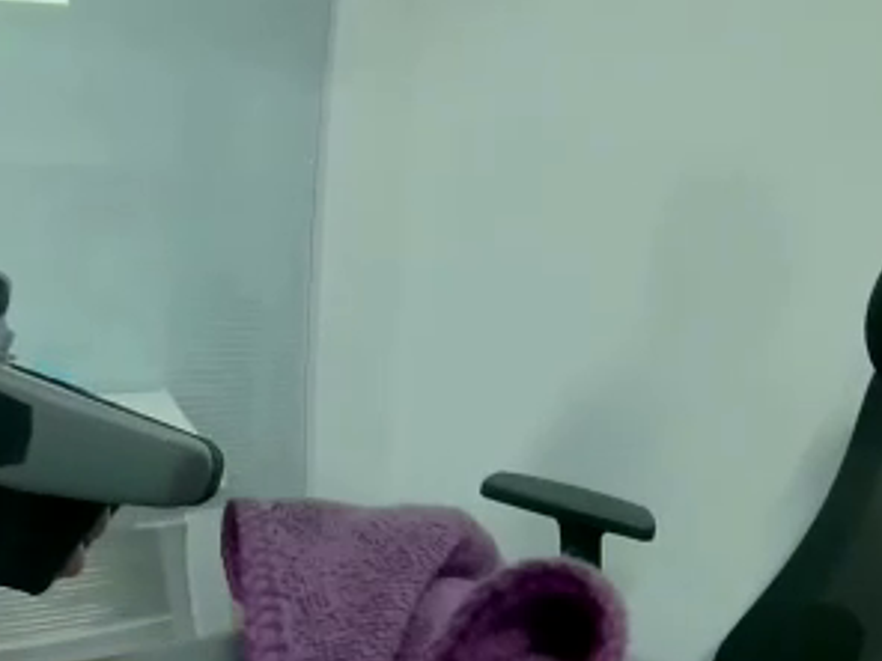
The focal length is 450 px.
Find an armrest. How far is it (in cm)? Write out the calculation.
Location: (570, 510)
Edge pixels: (480, 489), (635, 541)
Size in pixels = sqrt((635 - 480)^2 + (541 - 489)^2) = 163 px
Actual size: about 22.2 cm
Depth = focal length * actual size / size in pixels = 450 * 22.2 / 163 = 61.3 cm
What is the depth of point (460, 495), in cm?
115.7
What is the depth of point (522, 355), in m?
0.978
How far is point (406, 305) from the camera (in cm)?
129.8
